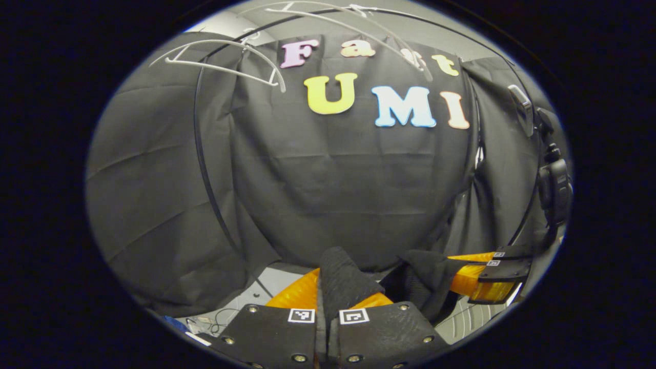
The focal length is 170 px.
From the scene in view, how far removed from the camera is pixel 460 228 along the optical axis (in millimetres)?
571

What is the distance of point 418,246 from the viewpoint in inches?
26.38
